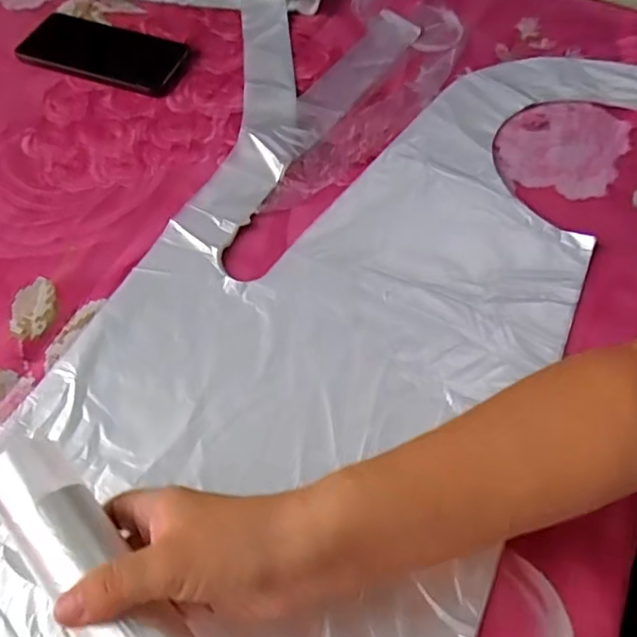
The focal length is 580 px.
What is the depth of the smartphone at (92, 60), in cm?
58.3
